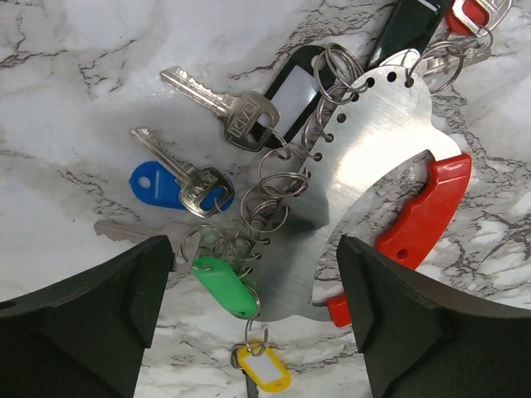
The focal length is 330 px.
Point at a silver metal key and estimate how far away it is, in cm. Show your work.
Pixel: (241, 111)
Edges: (167, 68), (270, 134)
Apparent size = sqrt((270 - 167)^2 + (134 - 68)^2) = 122 px
Physical size ≈ 5.2 cm
Distance from the camera = focal length * physical size / apparent size = 330 * 5.2 / 122 = 14.1 cm
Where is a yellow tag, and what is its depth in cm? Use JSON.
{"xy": [264, 368], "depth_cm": 21.1}
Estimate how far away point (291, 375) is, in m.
0.216
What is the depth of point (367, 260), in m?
0.114
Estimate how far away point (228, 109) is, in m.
0.145
